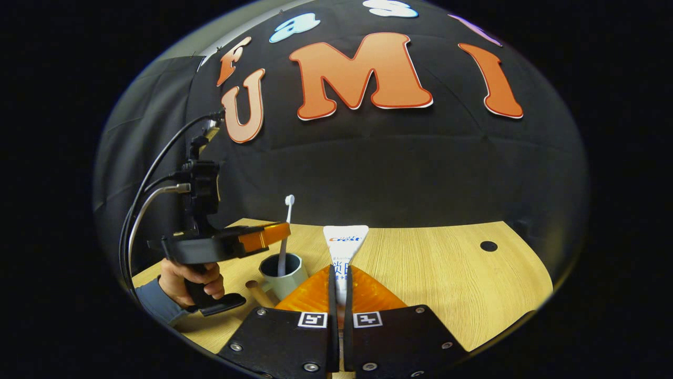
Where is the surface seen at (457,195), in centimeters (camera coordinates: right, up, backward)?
(33.2, -0.3, -38.5)

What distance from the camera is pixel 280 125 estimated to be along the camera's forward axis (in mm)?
463

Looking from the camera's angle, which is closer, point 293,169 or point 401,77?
point 401,77

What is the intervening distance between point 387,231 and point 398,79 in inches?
19.23

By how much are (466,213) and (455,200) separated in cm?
7.0

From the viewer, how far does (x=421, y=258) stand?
337mm

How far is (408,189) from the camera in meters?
0.431

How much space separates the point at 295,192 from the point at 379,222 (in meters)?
0.298

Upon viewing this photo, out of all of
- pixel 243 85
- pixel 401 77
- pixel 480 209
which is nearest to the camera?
pixel 401 77

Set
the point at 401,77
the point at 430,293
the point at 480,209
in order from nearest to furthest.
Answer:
the point at 430,293, the point at 401,77, the point at 480,209

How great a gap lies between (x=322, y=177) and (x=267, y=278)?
0.356 m

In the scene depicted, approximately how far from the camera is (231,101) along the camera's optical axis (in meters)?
0.492

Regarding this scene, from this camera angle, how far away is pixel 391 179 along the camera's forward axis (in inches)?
17.09

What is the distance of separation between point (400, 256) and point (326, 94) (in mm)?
508

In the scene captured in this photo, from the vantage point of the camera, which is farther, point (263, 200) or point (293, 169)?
point (263, 200)

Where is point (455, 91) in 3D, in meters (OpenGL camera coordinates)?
(0.288, 0.286, -0.259)

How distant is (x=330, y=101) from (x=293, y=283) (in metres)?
0.466

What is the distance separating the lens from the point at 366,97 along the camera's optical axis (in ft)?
1.150

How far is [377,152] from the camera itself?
0.413 metres

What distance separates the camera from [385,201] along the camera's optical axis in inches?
18.57

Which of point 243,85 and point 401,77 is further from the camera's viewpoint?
point 243,85

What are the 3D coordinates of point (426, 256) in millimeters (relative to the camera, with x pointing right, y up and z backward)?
(210, -170, -340)

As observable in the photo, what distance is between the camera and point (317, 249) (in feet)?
1.491
